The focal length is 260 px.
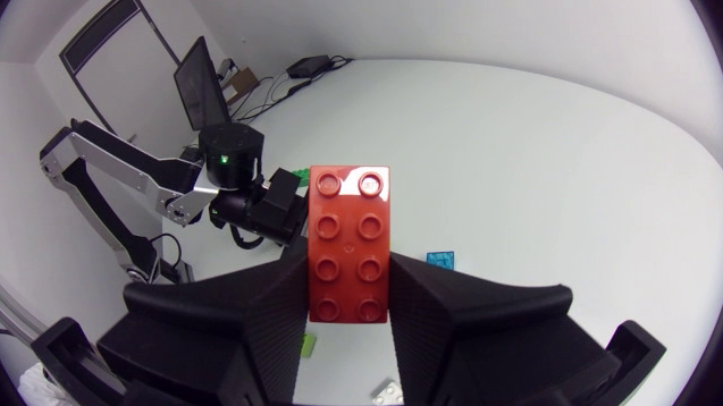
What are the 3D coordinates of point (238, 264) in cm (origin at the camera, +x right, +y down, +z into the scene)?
(-23.3, 12.1, 44.7)

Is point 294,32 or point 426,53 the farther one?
point 294,32

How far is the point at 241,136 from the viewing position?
25.0cm

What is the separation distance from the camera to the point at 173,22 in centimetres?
155.3

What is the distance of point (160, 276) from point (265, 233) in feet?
1.046

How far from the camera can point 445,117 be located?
1.582ft

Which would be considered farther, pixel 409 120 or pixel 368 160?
pixel 409 120

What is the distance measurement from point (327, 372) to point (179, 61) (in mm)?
2837

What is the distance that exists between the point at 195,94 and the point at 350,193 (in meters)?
1.230

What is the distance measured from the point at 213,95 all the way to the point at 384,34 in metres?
0.663

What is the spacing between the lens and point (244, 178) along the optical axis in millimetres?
259

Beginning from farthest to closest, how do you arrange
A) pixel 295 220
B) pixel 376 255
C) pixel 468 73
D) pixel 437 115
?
pixel 468 73 → pixel 437 115 → pixel 295 220 → pixel 376 255

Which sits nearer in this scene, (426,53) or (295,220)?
(295,220)

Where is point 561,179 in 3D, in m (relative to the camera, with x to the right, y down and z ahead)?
(0.293, -0.029, 0.294)

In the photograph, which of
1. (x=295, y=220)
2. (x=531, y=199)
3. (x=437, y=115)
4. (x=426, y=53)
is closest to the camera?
(x=295, y=220)

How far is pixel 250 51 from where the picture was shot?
5.348 feet

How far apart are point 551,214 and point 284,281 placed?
13.55 inches

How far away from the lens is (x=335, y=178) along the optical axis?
0.098 m

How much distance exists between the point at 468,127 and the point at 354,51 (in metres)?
0.707

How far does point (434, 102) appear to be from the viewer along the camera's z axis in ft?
1.736

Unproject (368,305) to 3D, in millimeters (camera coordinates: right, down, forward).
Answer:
(3, 40, 94)

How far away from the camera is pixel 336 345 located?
0.946 feet

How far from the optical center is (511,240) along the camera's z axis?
0.928ft
